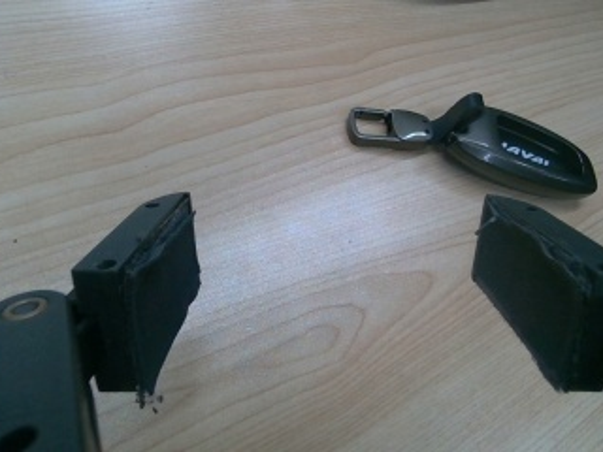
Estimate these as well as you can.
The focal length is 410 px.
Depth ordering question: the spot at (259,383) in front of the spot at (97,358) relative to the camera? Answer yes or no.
no
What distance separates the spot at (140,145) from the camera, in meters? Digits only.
0.169
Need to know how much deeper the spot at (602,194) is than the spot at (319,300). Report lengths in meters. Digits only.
0.071
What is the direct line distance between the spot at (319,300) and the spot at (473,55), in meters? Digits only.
0.202
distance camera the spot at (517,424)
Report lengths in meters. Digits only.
0.152
